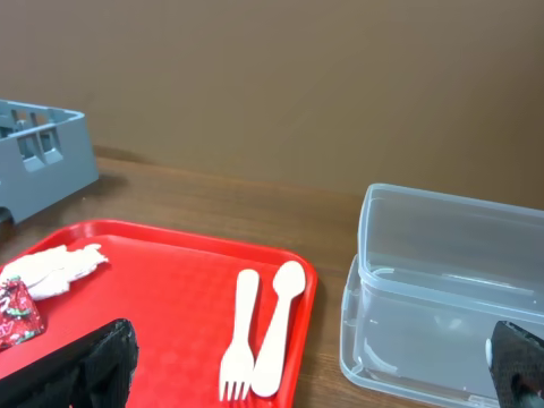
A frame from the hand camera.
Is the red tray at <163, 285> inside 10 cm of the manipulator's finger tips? no
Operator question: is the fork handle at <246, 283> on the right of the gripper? no
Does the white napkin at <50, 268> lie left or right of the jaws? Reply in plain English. Aligning the TCP with the white napkin at <50, 268> requires a shift to the left.
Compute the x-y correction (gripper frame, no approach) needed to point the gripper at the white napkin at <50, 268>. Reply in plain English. To line the gripper up with the white napkin at <50, 268> in its own frame, it should move 24.0 cm left and 12.1 cm down.
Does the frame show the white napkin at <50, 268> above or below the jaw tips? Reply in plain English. In the frame, the white napkin at <50, 268> is above the jaw tips.
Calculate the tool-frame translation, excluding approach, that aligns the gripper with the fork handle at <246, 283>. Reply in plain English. In the tool frame, pointing the fingers straight at the fork handle at <246, 283> calls for a shift of 6.9 cm left and 15.9 cm down.
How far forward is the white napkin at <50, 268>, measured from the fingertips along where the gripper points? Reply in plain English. In the gripper's forward direction, the gap from the tips to the white napkin at <50, 268> measures 20.3 cm.
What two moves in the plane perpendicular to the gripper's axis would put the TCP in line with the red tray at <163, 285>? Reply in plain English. To line the gripper up with the red tray at <163, 285> in its own frame, it should move 15.3 cm left and 16.0 cm down.
